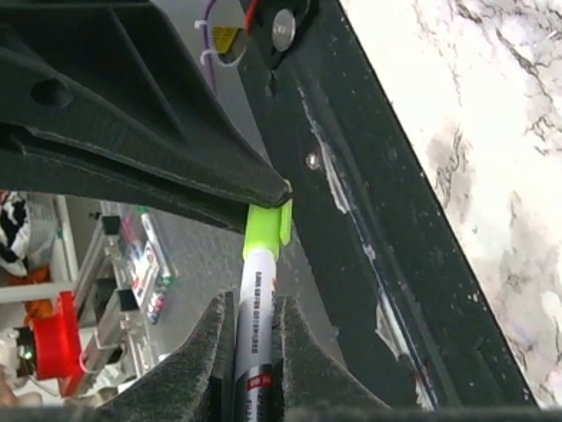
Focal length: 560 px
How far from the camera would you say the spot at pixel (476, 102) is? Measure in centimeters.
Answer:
28.1 centimeters
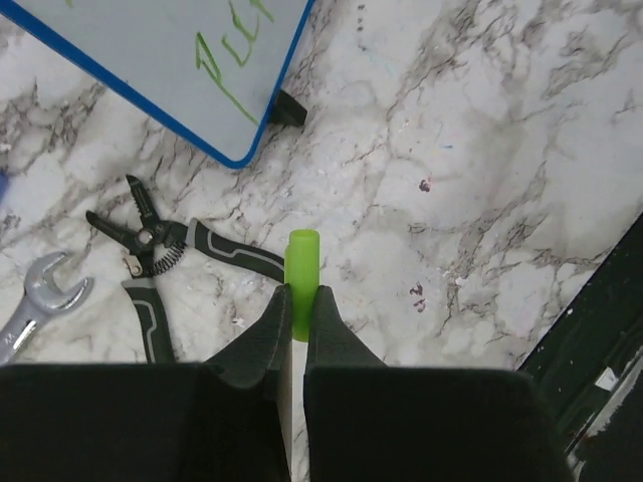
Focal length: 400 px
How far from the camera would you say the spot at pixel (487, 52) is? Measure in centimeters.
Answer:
31.2 centimeters
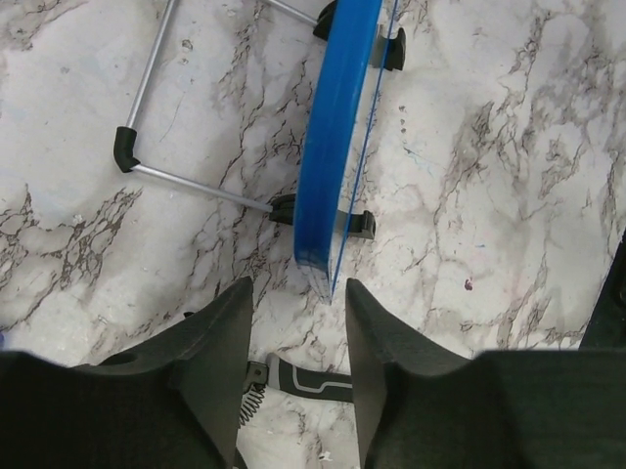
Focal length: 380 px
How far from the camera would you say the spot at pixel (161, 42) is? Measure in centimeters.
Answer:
24.4 centimeters
